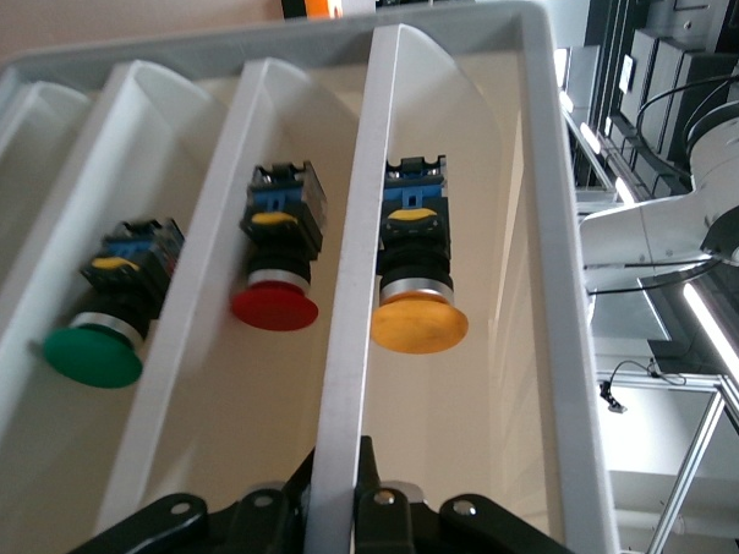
Check the photo: how much farther is the spot at pixel (496, 301) than the spot at pixel (220, 258) (mm)? Return JSON.
Answer: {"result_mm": 144}
